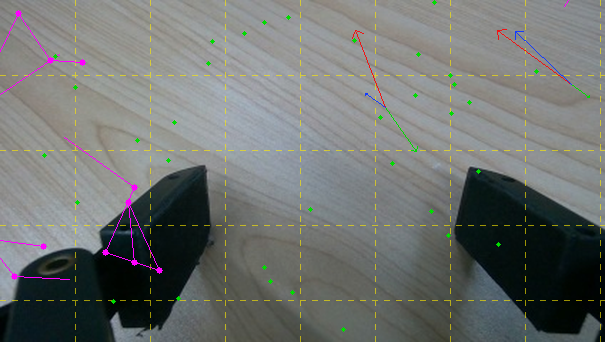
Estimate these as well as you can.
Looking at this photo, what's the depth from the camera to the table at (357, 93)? Looks like 0.128 m.
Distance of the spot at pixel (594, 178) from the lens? Somewhere near 0.110 m.
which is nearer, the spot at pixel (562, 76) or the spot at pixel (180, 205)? The spot at pixel (180, 205) is closer.
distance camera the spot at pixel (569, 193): The spot at pixel (569, 193) sits about 0.107 m away.
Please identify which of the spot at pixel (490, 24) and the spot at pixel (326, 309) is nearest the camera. Closer: the spot at pixel (326, 309)
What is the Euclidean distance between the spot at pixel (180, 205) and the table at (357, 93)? 0.086 m
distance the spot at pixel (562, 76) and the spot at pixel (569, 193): Just about 0.058 m.
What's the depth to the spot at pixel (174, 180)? It's 0.080 m away.
